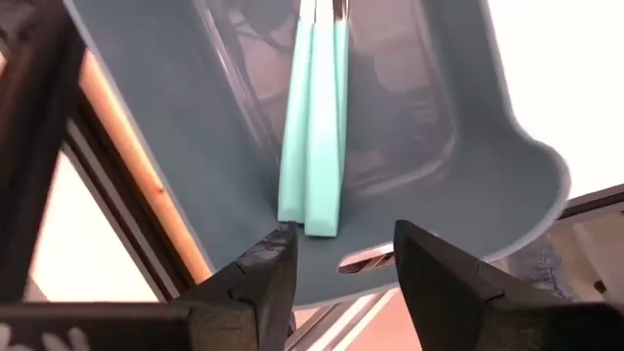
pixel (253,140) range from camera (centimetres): 20
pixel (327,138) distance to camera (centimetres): 17
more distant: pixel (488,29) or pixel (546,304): pixel (488,29)
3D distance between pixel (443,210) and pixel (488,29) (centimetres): 8
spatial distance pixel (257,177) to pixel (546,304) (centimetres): 16
